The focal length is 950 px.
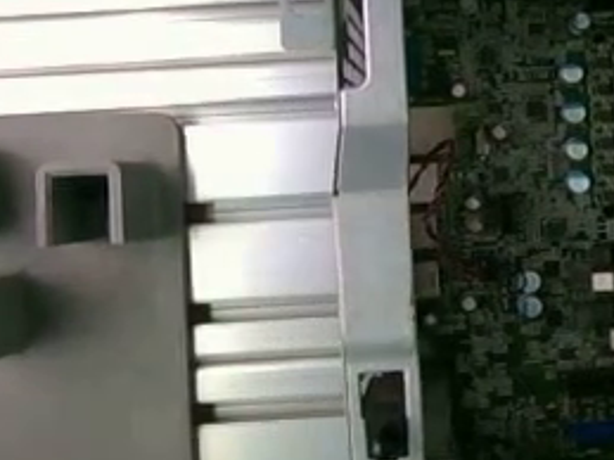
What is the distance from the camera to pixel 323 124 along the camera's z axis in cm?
38.0

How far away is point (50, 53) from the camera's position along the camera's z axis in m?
0.39

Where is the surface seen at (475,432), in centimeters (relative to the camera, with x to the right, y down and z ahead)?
(6.4, 7.6, 35.7)

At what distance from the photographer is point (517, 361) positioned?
35.4 cm

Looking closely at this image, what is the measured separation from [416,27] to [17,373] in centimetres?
20.6

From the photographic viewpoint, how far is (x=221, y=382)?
1.282ft

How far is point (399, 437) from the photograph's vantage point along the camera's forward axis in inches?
8.29

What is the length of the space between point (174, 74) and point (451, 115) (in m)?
0.12

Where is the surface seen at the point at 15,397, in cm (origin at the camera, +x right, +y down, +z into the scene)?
(-11.2, 6.4, 39.8)

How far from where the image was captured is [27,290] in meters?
0.40

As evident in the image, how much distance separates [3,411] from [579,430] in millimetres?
224

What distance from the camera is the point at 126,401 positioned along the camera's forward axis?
392 mm

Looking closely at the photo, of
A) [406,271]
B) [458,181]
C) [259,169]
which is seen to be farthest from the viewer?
[259,169]

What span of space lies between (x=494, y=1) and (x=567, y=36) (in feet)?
0.10

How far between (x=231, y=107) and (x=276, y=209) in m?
0.04

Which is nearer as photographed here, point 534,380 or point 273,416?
point 534,380

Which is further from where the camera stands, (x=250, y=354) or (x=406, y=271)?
(x=250, y=354)

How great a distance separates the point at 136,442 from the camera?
1.287 ft

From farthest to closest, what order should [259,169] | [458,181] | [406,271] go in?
[259,169]
[458,181]
[406,271]

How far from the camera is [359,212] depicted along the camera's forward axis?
20.8 cm

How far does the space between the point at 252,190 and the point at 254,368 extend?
71 millimetres

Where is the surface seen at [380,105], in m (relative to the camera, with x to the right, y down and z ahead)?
(0.017, -0.029, 0.221)
